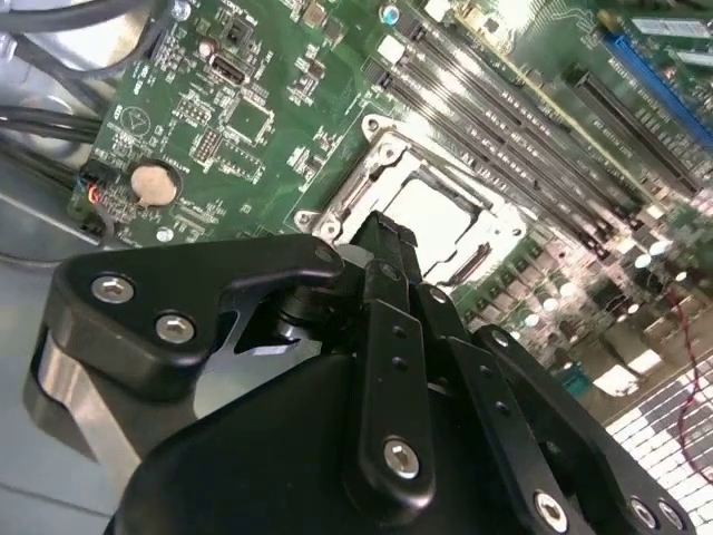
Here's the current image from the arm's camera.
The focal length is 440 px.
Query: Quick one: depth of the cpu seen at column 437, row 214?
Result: 21.5 centimeters
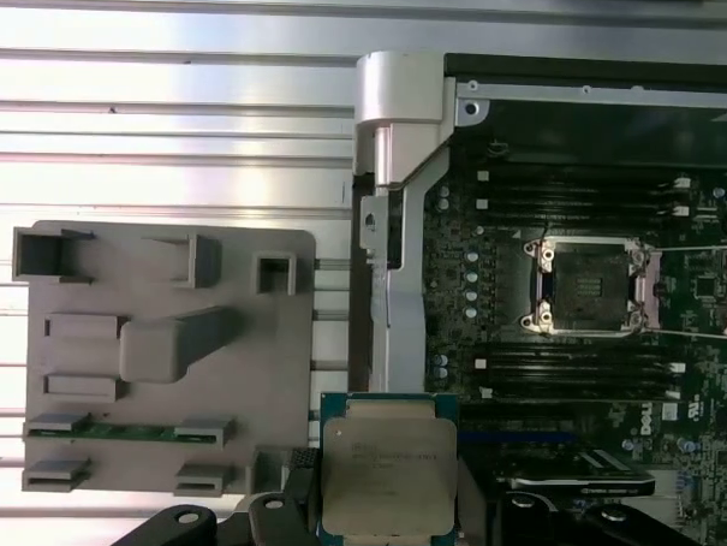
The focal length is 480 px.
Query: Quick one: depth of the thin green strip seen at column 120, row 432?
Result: 35.0 centimeters
